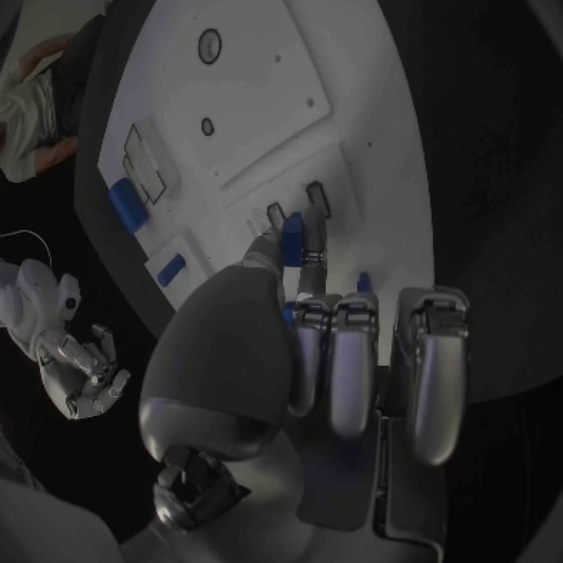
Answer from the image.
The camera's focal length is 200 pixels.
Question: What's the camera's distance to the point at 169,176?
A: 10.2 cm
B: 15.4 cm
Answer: B

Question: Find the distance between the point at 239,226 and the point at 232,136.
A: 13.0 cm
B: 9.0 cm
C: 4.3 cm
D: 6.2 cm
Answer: D

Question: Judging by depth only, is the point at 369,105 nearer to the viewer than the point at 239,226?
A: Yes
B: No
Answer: A

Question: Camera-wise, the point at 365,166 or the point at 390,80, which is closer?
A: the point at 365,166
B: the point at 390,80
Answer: B

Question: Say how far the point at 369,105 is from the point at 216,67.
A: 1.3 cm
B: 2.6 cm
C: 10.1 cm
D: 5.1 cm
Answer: C

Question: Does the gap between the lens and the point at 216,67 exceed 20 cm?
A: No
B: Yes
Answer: A

